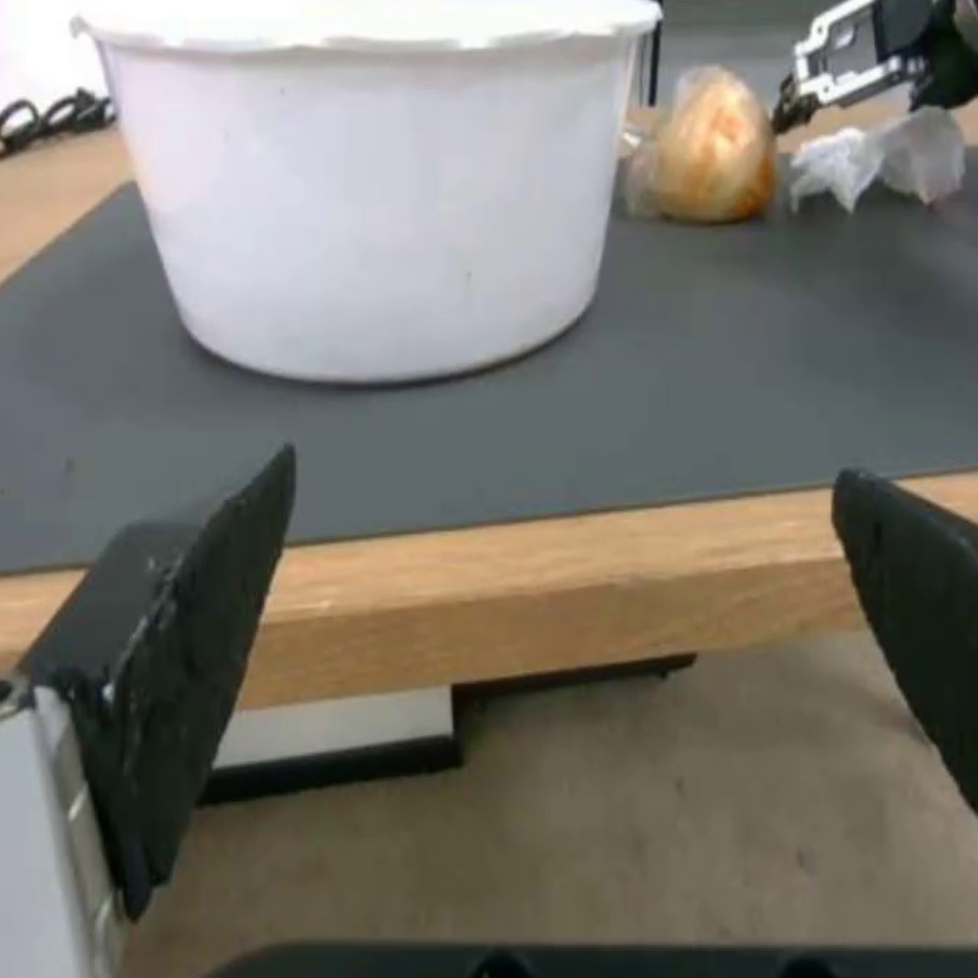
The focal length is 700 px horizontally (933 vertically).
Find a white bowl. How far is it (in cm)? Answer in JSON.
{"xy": [376, 174], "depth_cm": 21.0}
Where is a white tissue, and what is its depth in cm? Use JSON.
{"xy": [912, 152], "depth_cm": 43.8}
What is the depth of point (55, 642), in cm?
8.0
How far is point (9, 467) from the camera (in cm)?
21.9
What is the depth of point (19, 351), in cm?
28.0
